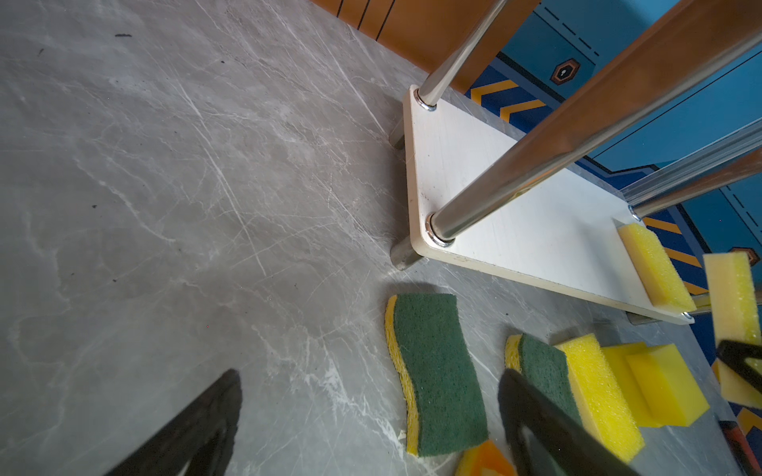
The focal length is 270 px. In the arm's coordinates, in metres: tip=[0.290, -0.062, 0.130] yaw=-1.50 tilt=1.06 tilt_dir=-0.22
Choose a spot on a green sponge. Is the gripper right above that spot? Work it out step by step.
Green sponge: pixel (424, 334)
Spot straight below the gripper: (290, 395)
Error right in the picture: about 0.100 m
Error up in the picture: about 0.040 m
Picture right, in the arm's axes = (cos(yaw), sin(yaw)) = (cos(-1.50), sin(-1.50)) = (0.071, -0.997)
Picture up, in the arm's axes = (-sin(yaw), cos(yaw)) = (0.997, 0.071)
Move = error right * picture right + error up * picture up = 0.100 * (0.071, -0.997) + 0.040 * (0.997, 0.071) = (0.047, -0.097) m
New position = tip + move = (0.290, -0.062) + (0.047, -0.097) = (0.337, -0.159) m
Length of the move = sqrt(0.047^2 + (-0.097)^2) = 0.108 m
Lined up (within 0.02 m)? 0.108 >= 0.02, so no
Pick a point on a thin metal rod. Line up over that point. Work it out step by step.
Thin metal rod: pixel (676, 55)
Spot straight below the gripper: (290, 395)
Error right in the picture: about 0.086 m
Error up in the picture: about 0.105 m
Picture right, in the arm's axes = (cos(yaw), sin(yaw)) = (cos(-1.50), sin(-1.50)) = (0.071, -0.997)
Picture up, in the arm's axes = (-sin(yaw), cos(yaw)) = (0.997, 0.071)
Move = error right * picture right + error up * picture up = 0.086 * (0.071, -0.997) + 0.105 * (0.997, 0.071) = (0.111, -0.078) m
New position = tip + move = (0.290, -0.062) + (0.111, -0.078) = (0.401, -0.140) m
Length of the move = sqrt(0.111^2 + (-0.078)^2) = 0.136 m
Lined up already (within 0.02 m)? 0.136 >= 0.02, so no
